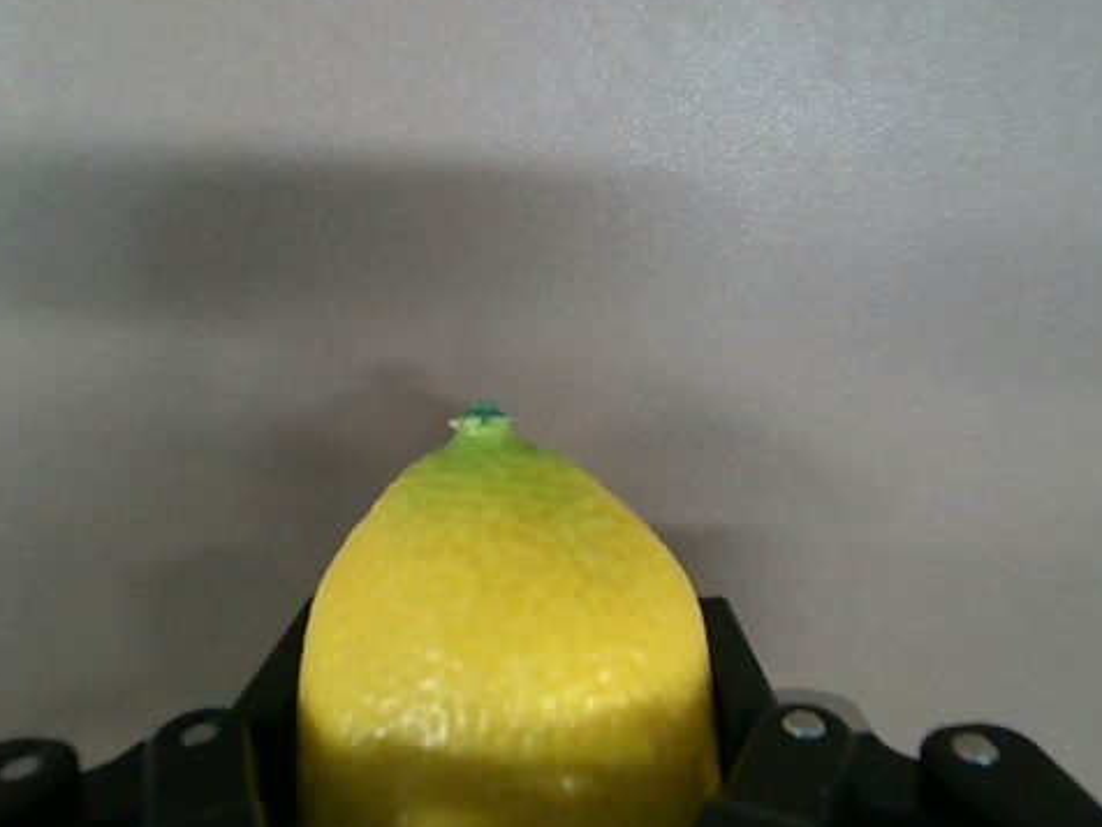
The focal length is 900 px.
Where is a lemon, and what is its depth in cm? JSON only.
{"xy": [510, 693], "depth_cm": 10.3}
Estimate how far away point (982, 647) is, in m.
0.191
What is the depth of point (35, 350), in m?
0.172
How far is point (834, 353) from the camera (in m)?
0.180
